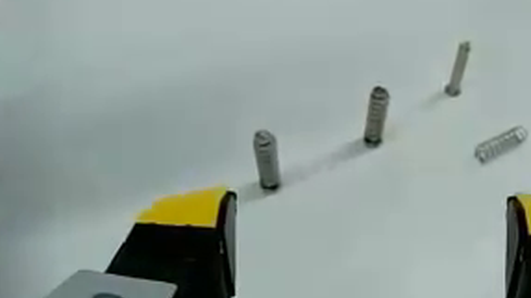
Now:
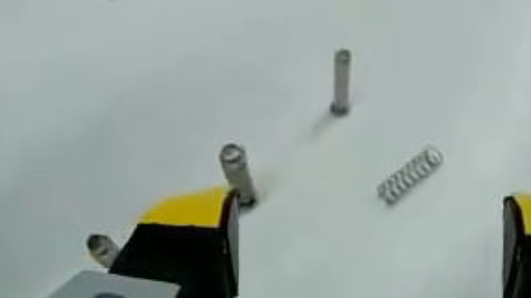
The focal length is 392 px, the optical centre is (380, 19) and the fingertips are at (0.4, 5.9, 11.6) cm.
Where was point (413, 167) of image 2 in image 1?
[504, 139]
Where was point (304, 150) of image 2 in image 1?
[421, 114]
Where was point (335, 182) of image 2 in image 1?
[443, 140]
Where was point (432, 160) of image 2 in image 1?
[518, 136]
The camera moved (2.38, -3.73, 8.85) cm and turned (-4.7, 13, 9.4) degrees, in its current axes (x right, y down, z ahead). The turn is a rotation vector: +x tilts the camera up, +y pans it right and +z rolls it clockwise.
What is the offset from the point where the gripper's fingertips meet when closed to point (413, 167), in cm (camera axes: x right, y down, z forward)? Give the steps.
In image 1: (504, 139)
Lens distortion: noticeable, but triangulation still works here
Without the rotation = (504, 139) rotated by (4.7, -13, -9.4) degrees = (424, 87)
Shift in y = 87 − 167 = -80 px
Pixels from centre = 87 − 19 = 68 px
Depth = (focal length × move down − pixels from centre × move ahead) / shift = (392 × (-3.73) − 68 × 8.85) / (-80) = (-1462.16 − 601.8) / (-80) = -2063.96 / (-80) = 25.8 cm
Right of the camera ≈ 2.3 cm
Down from the camera ≈ 10.3 cm
From the fingertips = (right, down, depth) − fingertips = (2.3, 10.3, 25.8) − (0.4, 5.9, 11.6) = (1.9, 4.4, 14.2) cm
Between the fingers? no
